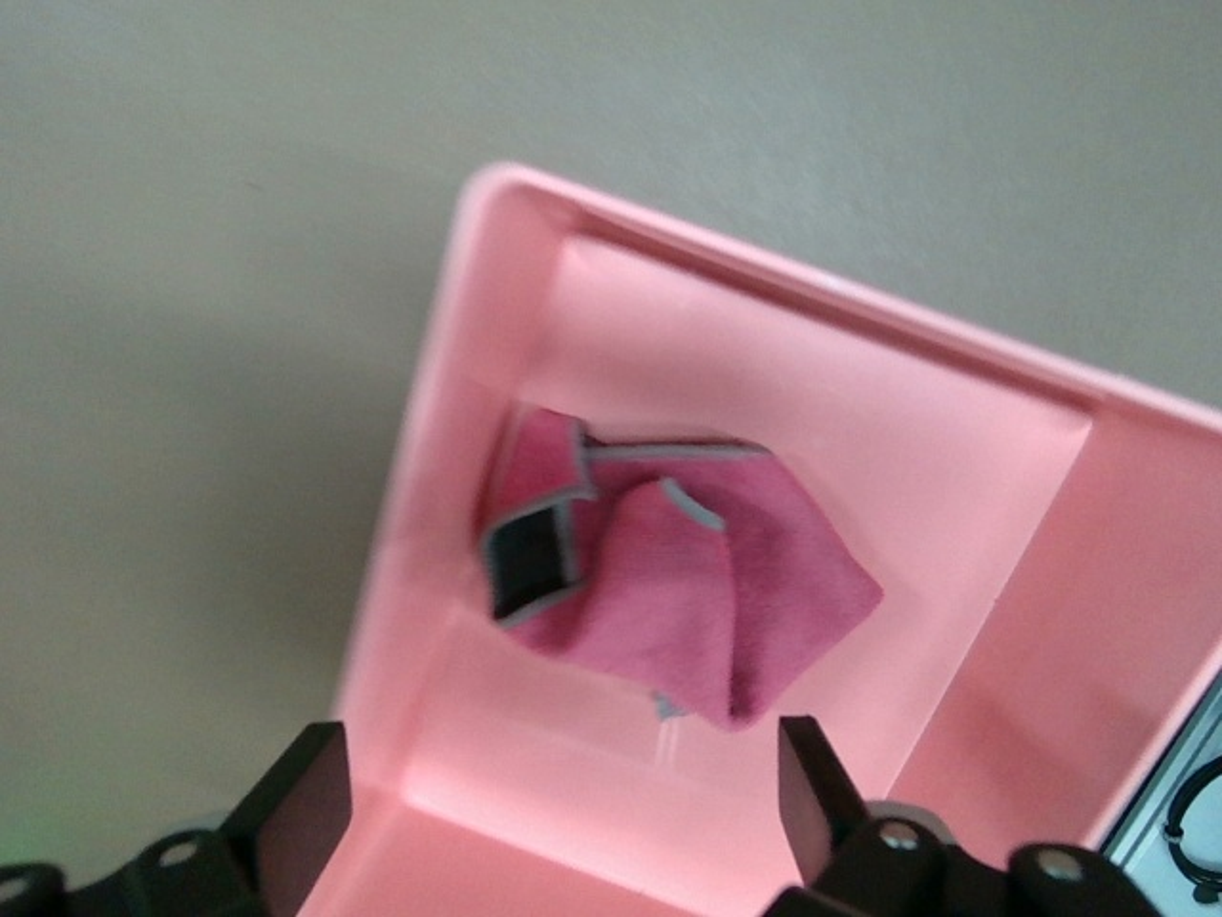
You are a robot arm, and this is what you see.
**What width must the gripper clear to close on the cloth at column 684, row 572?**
approx. 10.4 centimeters

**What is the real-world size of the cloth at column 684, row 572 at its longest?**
approx. 16.0 centimeters

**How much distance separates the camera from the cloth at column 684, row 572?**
approx. 27.8 centimeters

